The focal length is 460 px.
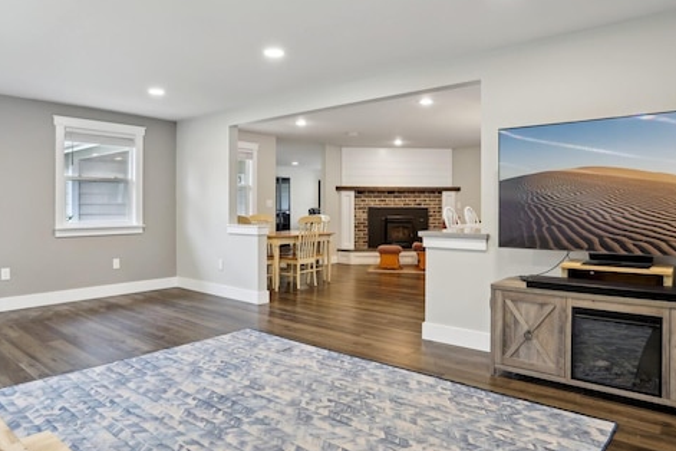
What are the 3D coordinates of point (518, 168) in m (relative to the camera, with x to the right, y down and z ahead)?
(1.28, -0.40, 3.20)

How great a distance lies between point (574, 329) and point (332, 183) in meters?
7.08

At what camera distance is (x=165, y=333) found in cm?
421

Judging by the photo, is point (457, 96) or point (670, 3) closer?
point (670, 3)

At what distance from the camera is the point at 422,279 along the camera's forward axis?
7.61 m

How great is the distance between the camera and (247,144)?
767 cm

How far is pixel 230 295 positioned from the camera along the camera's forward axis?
231 inches

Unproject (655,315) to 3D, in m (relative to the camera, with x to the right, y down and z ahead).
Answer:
(1.78, 0.50, 2.56)

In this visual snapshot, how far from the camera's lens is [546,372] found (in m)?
2.92

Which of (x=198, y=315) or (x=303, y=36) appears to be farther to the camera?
(x=198, y=315)

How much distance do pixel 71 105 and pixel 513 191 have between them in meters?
5.24

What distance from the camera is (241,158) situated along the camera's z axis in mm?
7718

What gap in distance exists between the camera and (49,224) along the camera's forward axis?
5478mm

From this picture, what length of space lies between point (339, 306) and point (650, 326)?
3345 mm

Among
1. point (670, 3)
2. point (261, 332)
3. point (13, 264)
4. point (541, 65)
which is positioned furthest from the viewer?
point (13, 264)

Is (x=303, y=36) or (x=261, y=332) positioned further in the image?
(x=261, y=332)

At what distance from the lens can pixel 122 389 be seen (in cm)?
292

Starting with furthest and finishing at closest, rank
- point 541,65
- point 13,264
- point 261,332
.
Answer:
point 13,264 → point 261,332 → point 541,65

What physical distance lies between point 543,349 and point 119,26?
11.7ft

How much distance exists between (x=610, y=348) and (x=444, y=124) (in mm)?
4748

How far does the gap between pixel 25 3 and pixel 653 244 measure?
13.3 ft

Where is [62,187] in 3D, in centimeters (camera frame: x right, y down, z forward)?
(-336, -47, 557)

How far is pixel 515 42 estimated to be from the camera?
3.37 meters
